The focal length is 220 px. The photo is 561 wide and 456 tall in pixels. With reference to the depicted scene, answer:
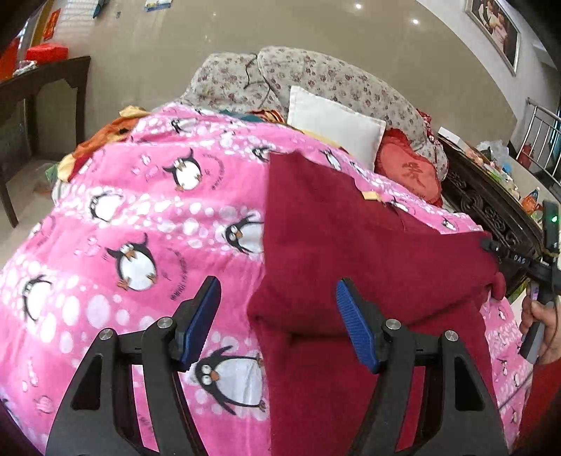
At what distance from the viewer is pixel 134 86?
84.6 cm

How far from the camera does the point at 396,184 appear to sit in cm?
54.2

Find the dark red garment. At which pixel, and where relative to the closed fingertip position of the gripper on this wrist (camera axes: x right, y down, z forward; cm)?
(351,245), offset (7.4, -1.9, 7.8)

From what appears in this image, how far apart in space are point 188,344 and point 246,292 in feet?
0.361

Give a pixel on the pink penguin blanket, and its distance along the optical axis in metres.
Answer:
(147, 217), 0.190 metres

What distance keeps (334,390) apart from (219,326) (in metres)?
0.104

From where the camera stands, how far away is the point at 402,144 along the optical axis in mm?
820

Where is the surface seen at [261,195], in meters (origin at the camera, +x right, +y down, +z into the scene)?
(-0.018, -0.037, 0.226)

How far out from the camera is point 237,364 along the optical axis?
0.133m

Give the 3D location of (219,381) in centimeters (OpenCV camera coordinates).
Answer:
(-4.0, 10.5, 11.9)

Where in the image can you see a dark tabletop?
[46,73]

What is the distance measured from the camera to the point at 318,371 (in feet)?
0.460

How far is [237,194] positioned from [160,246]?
95 mm

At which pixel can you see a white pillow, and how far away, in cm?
[333, 122], 68.8 cm

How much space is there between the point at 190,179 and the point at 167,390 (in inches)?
8.53

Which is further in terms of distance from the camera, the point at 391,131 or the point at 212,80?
the point at 391,131

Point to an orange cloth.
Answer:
[102,136]

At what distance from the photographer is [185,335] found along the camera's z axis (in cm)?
6.8

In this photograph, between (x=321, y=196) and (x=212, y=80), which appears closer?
(x=321, y=196)

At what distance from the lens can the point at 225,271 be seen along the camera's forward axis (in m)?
0.181

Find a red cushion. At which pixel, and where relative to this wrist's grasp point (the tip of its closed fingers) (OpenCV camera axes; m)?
[410,171], offset (0.564, -0.281, 0.636)

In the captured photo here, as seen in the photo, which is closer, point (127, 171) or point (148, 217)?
point (148, 217)

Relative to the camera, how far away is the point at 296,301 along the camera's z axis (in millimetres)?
160
